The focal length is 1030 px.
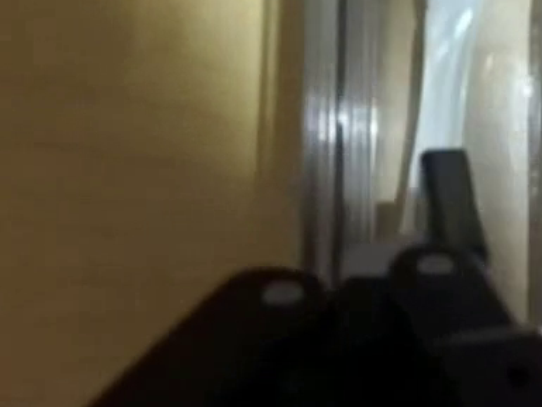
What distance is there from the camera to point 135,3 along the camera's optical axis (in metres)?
0.210

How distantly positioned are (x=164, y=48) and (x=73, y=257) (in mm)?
44

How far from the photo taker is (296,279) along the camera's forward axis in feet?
0.405

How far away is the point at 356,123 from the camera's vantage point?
0.655 ft

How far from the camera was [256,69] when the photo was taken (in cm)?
20.5

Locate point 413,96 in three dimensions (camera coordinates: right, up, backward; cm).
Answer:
(2.8, 2.1, -19.8)

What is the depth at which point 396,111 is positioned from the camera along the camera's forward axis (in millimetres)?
199

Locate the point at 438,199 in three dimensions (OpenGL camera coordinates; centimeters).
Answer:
(2.4, 0.1, -14.9)

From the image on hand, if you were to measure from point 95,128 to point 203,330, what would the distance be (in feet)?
0.331

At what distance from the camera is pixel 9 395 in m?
0.207

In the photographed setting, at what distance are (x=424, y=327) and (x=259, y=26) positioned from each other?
0.106 meters

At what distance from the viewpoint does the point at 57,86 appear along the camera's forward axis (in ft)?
0.691

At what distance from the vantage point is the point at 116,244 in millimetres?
206

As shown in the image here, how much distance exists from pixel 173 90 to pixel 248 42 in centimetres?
1.7

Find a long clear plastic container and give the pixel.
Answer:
(327, 35)
